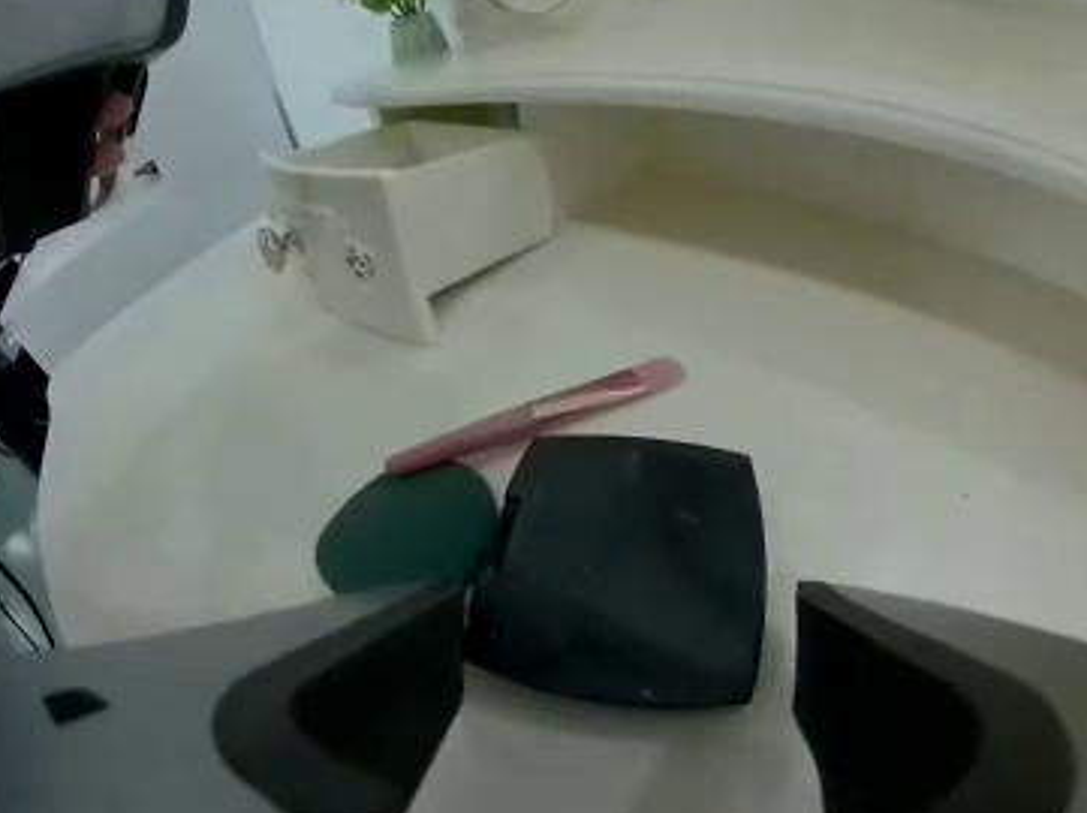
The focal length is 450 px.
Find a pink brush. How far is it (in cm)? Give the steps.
Location: (540, 417)
Endpoints: (390, 472), (681, 366)
Size in pixels = sqrt((681 - 390)^2 + (472 - 366)^2) = 310 px
Actual size: about 11.1 cm
Distance from the camera = focal length * actual size / size in pixels = 450 * 11.1 / 310 = 16.1 cm
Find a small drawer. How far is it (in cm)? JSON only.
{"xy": [411, 218], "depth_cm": 16.8}
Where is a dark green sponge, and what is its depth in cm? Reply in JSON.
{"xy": [404, 531], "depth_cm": 12.4}
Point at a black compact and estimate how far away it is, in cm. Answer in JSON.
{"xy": [627, 570], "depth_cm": 10.1}
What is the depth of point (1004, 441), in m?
0.135
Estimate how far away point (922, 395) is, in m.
0.153
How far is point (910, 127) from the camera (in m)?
0.120
